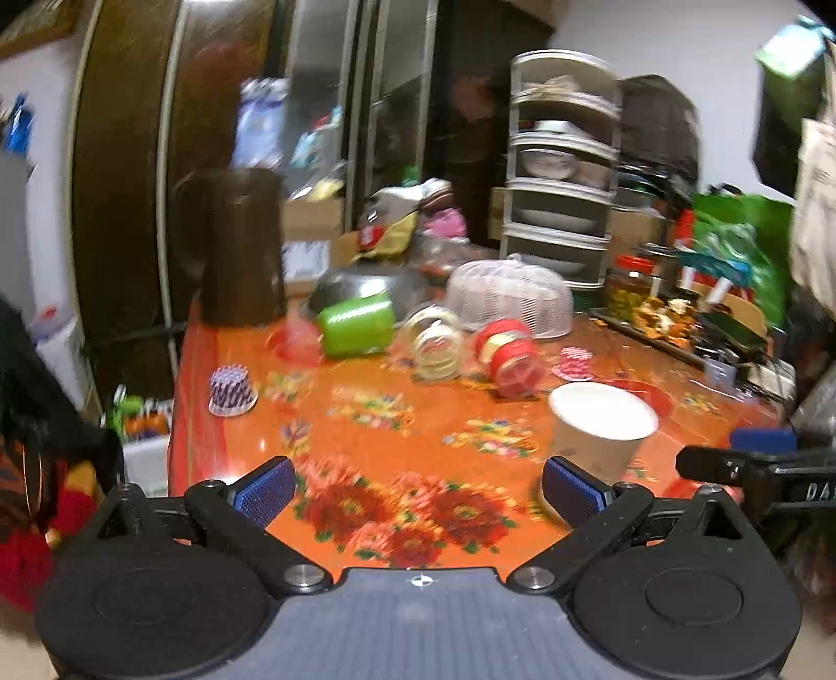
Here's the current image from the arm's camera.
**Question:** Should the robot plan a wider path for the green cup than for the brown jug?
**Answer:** no

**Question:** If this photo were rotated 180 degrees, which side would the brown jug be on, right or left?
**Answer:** right

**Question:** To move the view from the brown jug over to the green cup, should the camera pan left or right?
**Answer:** right

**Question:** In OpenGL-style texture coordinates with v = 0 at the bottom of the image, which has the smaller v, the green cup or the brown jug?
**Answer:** the green cup

